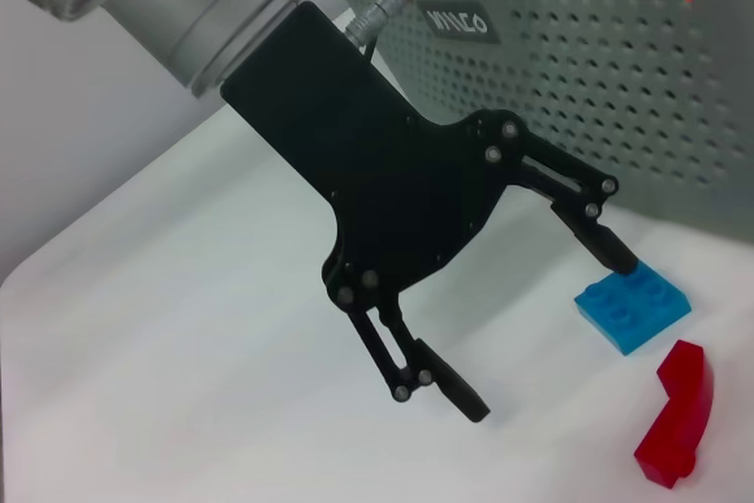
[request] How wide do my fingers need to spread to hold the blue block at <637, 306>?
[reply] My estimate is 0.032 m.
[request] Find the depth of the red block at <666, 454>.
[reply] About 0.254 m from the camera.
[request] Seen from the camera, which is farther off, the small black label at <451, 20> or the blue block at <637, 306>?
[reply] The farther one is the small black label.
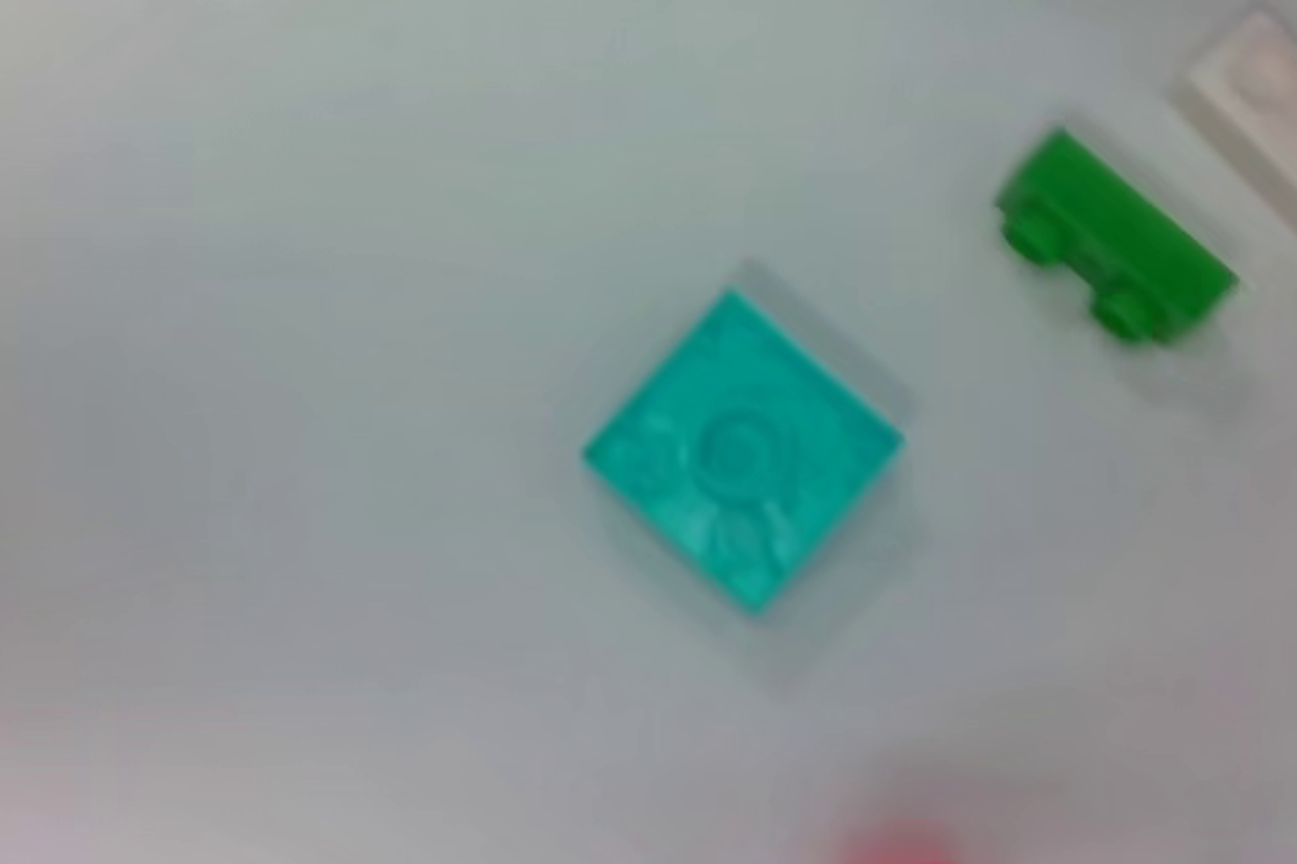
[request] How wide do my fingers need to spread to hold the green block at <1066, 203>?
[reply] My estimate is 0.014 m.
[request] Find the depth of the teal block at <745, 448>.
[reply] About 0.226 m from the camera.
